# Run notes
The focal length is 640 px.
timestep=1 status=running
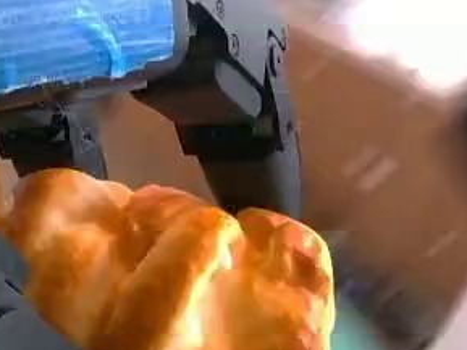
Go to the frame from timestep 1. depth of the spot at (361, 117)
1.86 m

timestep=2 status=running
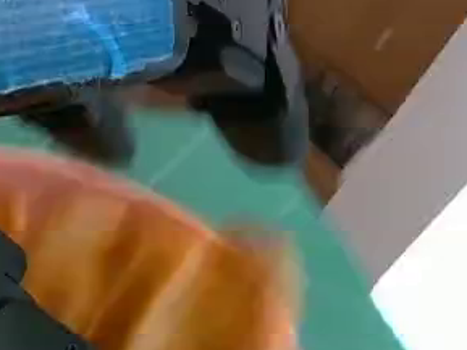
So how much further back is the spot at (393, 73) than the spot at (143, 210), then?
1.48 m

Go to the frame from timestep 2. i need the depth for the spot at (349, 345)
0.39 m

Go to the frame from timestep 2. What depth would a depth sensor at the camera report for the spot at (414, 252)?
1.03 m

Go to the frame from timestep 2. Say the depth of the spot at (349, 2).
1.76 m

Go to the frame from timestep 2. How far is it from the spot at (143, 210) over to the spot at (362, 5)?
1.60 m

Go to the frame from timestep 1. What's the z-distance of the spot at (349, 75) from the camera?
1.91 m

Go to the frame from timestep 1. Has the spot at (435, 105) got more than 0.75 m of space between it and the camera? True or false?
true

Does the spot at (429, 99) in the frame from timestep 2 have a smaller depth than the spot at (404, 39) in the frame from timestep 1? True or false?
true

